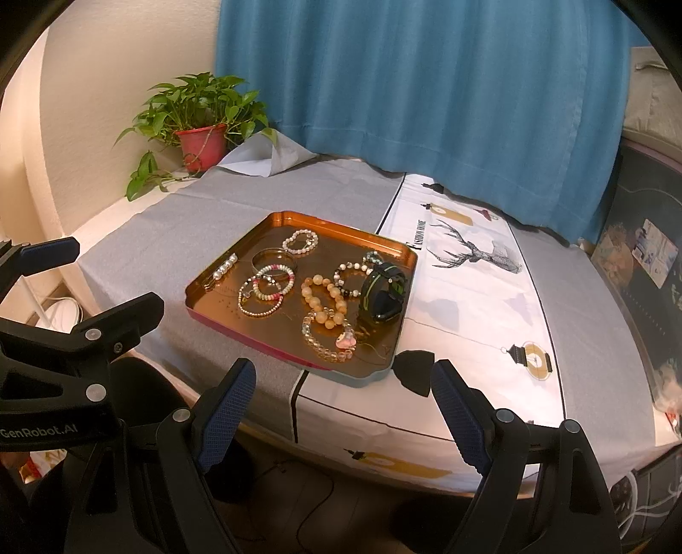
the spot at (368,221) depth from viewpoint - 0.479 metres
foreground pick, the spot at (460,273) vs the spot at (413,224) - The spot at (460,273)
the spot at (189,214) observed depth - 0.447 metres
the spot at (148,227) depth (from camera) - 0.402 metres
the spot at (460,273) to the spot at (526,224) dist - 0.382 metres
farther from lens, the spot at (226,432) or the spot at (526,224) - The spot at (526,224)
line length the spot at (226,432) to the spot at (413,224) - 0.491 metres
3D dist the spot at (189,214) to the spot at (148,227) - 0.090 metres
